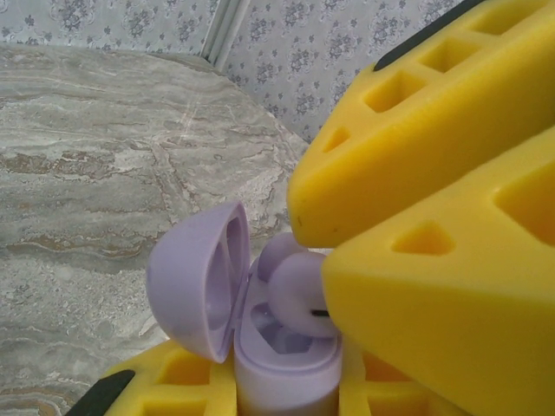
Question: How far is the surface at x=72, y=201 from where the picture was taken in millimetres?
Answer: 304 millimetres

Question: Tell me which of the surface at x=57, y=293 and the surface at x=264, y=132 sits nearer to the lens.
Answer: the surface at x=57, y=293

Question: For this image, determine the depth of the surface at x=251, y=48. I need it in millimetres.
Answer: 739 millimetres

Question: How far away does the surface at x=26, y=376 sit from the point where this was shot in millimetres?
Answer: 202 millimetres

